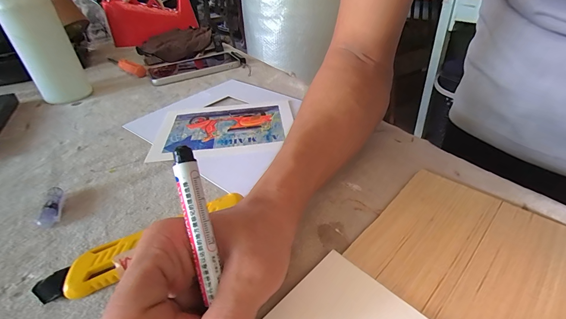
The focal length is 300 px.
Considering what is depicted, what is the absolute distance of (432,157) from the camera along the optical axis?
0.286 meters

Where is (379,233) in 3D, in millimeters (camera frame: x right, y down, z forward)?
(71, 55, 219)

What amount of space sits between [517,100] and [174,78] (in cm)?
49.3

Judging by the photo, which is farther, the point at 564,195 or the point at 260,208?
the point at 564,195

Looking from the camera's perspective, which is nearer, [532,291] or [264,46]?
[532,291]

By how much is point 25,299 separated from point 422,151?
1.125 ft

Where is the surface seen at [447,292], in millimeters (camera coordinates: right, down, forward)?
(100, 80, 179)

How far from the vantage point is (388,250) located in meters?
0.206

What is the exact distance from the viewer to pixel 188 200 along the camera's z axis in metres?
0.136

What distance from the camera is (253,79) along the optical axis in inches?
19.49

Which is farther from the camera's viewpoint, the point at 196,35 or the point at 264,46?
the point at 264,46

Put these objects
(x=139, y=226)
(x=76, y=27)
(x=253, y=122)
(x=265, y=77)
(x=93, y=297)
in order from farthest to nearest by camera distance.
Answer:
(x=76, y=27), (x=265, y=77), (x=253, y=122), (x=139, y=226), (x=93, y=297)

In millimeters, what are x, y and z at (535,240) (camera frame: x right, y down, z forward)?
(173, 55, 202)

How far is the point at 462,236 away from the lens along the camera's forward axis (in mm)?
211

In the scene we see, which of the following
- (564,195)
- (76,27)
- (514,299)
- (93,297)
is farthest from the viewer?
(564,195)

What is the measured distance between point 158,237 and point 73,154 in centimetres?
27.1

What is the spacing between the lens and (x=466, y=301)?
6.82 inches

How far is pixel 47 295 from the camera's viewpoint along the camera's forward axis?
0.633 feet

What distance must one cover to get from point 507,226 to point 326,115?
157mm

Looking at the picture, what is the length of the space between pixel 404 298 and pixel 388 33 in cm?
22.7

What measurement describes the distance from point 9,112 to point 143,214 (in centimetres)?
35.3

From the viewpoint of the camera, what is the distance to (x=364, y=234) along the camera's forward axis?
0.716 feet

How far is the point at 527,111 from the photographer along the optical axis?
0.332 metres
